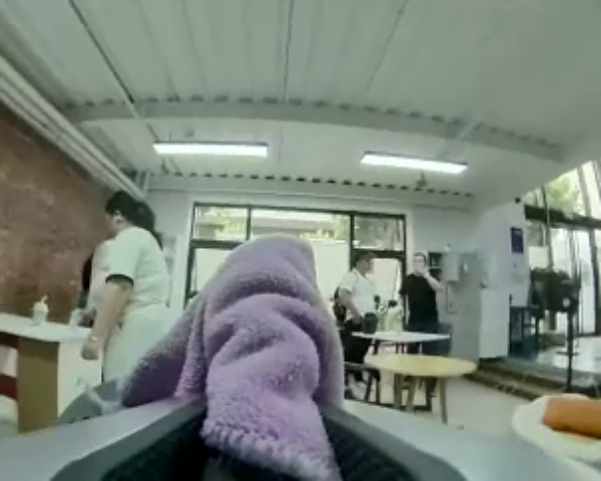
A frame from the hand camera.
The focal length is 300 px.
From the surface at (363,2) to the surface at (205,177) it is 3385 millimeters.
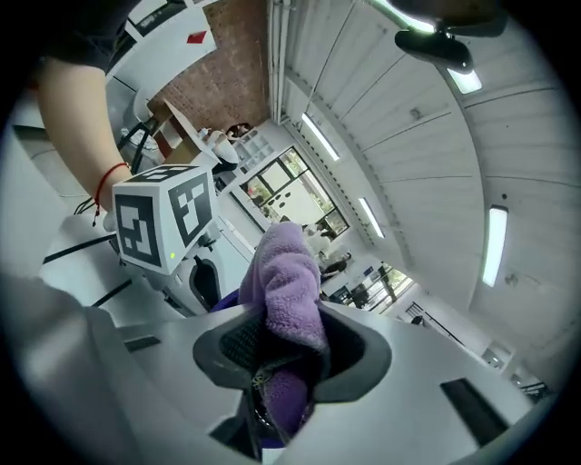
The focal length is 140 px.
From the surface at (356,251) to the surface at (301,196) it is 2726 millimeters.
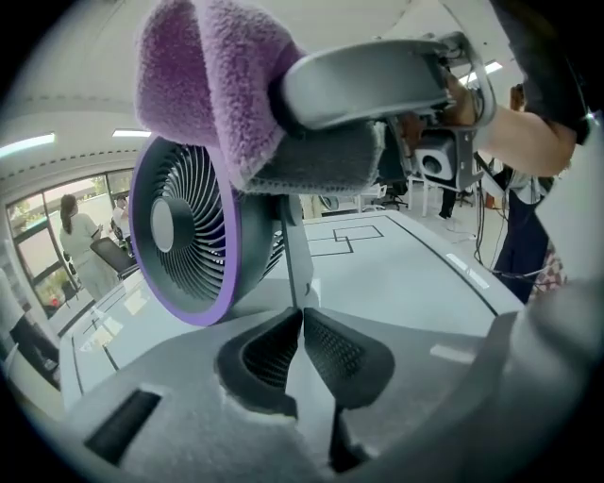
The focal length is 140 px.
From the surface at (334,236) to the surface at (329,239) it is 16 millimeters.
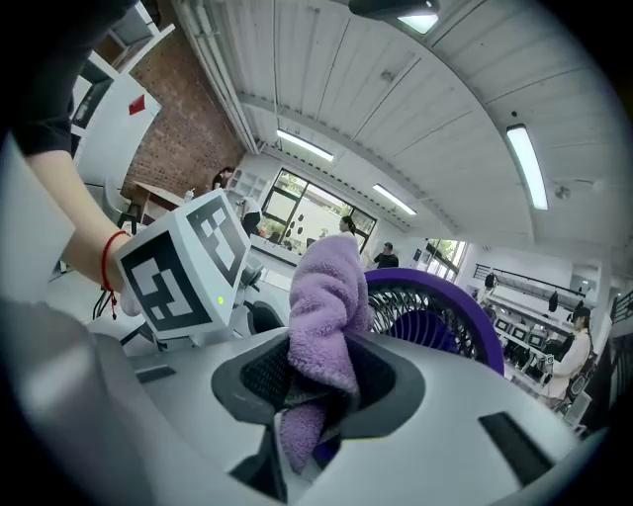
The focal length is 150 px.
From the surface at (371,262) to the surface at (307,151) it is 3529 millimeters.
